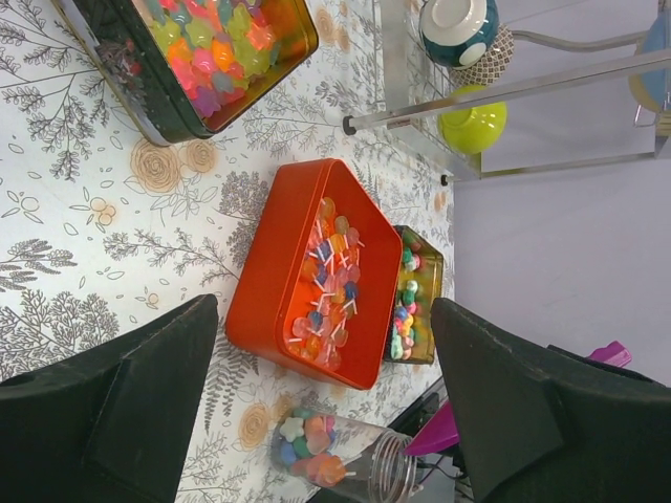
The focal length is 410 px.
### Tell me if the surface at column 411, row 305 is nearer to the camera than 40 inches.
Yes

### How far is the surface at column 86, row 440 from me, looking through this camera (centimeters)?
Its depth is about 7.0 centimeters.

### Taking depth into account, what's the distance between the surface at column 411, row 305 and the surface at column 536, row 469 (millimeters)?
They're about 570 millimeters apart.

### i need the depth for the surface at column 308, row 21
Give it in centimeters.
34.6 centimeters, roughly.

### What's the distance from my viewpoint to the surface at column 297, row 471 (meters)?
The camera is 0.375 meters from the surface at column 297, row 471.

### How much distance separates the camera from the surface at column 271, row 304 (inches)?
The surface at column 271, row 304 sits about 12.6 inches away.

